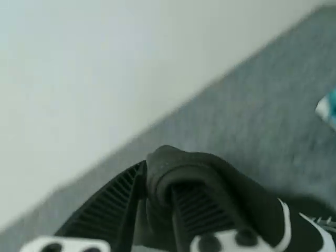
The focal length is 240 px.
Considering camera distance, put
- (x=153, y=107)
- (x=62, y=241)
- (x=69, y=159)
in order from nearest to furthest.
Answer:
(x=62, y=241), (x=69, y=159), (x=153, y=107)

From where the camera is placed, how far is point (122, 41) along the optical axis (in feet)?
1.428

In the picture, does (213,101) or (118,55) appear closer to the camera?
(118,55)

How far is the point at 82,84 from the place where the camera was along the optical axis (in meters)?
0.425

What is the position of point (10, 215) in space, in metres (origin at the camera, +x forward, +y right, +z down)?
(0.482, -0.319, 0.181)

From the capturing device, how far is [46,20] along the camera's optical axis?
35.7cm

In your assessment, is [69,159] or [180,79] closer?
[69,159]

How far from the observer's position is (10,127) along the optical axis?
0.398 metres

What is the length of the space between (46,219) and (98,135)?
0.194m

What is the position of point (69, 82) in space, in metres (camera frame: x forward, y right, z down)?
(0.411, -0.168, -0.077)

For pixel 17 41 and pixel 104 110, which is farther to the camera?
pixel 104 110

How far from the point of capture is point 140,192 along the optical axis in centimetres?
11.8

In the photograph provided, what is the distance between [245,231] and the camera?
7.8 cm

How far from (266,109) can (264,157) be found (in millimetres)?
119

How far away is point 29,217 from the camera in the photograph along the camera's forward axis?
49.1cm

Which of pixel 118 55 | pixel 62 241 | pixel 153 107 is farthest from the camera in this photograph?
pixel 153 107

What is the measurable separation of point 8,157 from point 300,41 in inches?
27.40

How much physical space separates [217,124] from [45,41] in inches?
13.62

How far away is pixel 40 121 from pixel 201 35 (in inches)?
14.50

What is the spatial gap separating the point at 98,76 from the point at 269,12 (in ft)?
1.417

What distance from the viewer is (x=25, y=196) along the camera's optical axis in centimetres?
47.6

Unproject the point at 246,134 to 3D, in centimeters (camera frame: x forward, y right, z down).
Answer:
(45.3, 15.1, 1.6)

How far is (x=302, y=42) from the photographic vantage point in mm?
591
